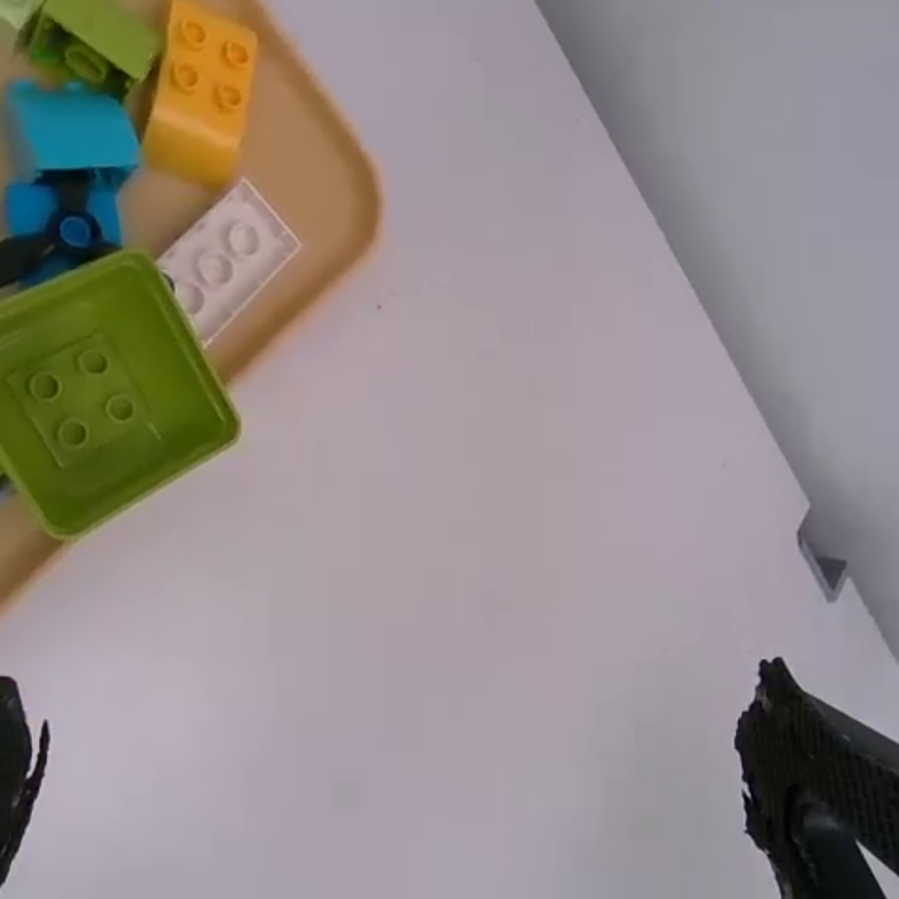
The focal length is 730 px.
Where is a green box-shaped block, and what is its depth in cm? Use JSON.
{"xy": [90, 392], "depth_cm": 22.5}
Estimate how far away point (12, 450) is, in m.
0.205
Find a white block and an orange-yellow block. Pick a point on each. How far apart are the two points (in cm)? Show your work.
White block: at (231, 261), depth ≈ 26.5 cm
Orange-yellow block: at (203, 90), depth ≈ 25.2 cm
Offset in the image plane ≈ 5.7 cm
Depth offset = 26.5 − 25.2 = 1.3 cm
Straight-line distance = √(offset in the image plane² + depth offset²) = √(5.7² + 1.3²) = 5.8 cm
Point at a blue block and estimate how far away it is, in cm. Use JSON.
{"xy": [68, 133], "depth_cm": 22.0}
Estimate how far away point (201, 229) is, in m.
0.260
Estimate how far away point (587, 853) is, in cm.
37.0
